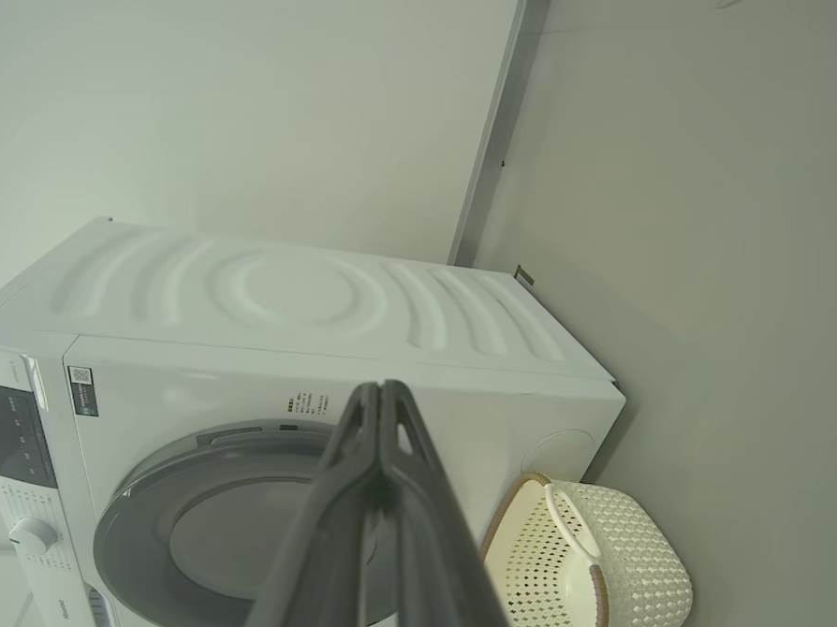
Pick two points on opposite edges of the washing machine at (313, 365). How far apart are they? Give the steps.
Real size ≈ 85.1 cm
Edges: (0, 507), (510, 277)
Apparent size = √((510 - 0)² + (507 - 277)²) = 559 px
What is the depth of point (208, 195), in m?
1.04
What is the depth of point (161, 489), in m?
0.56
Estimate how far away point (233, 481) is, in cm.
57.2
